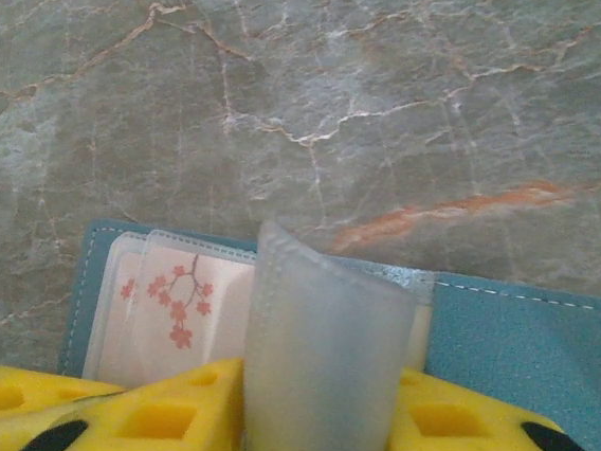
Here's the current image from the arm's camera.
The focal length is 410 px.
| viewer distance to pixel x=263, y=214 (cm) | 11.4 |
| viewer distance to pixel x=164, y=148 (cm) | 12.9 |
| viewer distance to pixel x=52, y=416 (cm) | 8.2 |
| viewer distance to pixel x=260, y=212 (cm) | 11.5 |
